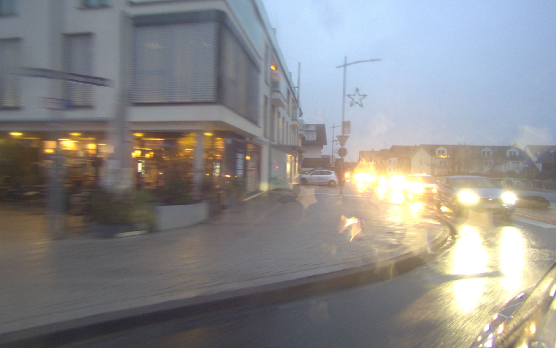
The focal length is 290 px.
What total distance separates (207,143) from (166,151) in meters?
2.47

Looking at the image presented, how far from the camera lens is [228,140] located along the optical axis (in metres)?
11.3

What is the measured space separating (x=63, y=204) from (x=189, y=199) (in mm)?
2751

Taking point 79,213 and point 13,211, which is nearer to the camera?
point 79,213

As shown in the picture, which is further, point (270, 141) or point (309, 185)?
point (309, 185)

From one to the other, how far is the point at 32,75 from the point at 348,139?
630 inches

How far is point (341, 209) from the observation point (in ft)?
35.6

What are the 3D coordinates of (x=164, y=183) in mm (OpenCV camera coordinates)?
(-2759, 314, 7230)

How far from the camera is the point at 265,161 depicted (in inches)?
700

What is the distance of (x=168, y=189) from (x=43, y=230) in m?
2.57

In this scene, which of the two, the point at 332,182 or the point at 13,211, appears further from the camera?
the point at 332,182

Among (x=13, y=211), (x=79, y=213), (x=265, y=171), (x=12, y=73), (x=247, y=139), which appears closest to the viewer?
(x=12, y=73)

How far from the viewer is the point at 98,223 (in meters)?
5.54

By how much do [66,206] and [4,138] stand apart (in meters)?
9.83

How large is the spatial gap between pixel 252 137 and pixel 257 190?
372cm

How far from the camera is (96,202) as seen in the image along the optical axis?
5.41 m

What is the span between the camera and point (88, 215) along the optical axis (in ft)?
18.4

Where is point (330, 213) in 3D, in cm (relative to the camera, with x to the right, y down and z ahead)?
(186, 136, 951)

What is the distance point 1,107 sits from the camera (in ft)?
34.4

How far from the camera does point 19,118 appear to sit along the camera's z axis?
10181 millimetres

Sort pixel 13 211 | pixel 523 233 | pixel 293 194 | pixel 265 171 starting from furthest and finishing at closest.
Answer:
pixel 265 171, pixel 293 194, pixel 13 211, pixel 523 233

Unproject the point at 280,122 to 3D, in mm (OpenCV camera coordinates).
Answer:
(466, -3751, 23317)

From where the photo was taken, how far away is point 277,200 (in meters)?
13.8
